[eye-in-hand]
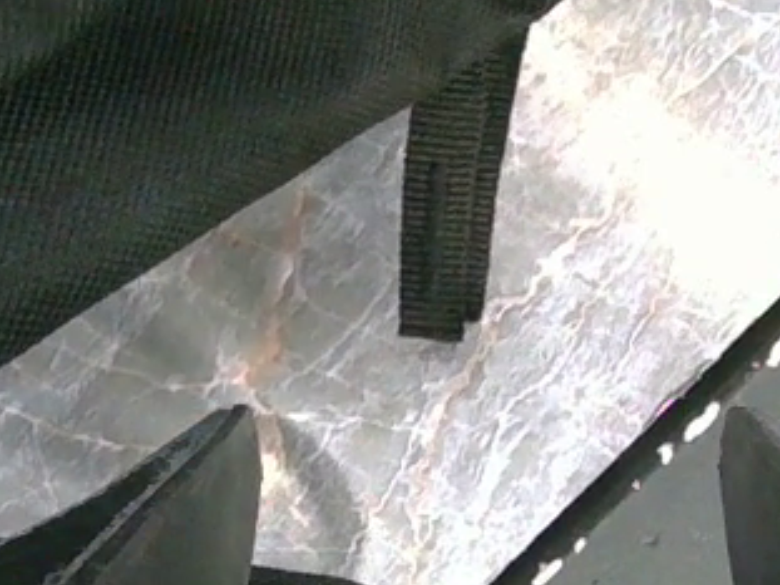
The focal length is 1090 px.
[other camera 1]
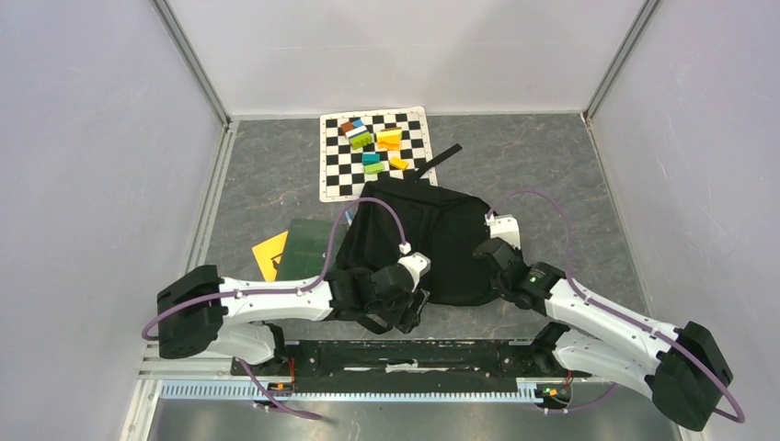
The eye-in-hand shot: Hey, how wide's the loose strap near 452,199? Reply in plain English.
Somewhere near 1.6 cm.

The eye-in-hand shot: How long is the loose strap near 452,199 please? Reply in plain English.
About 4.8 cm.

